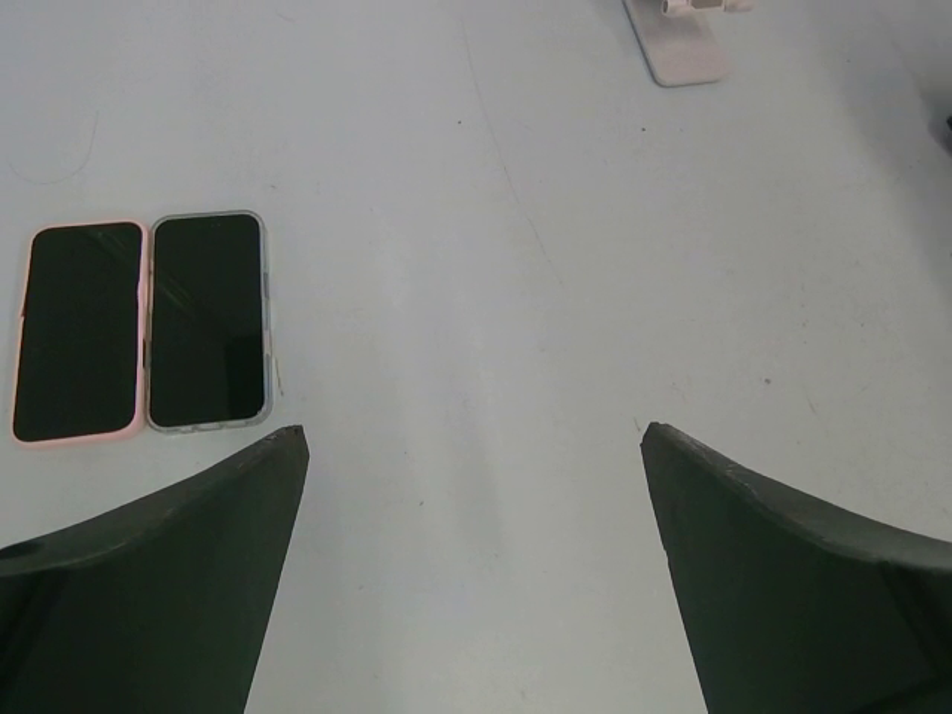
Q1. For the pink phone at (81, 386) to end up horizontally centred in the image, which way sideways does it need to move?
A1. right

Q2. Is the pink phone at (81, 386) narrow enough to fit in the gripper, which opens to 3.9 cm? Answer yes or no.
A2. no

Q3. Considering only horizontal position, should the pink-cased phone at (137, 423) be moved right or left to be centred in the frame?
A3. right

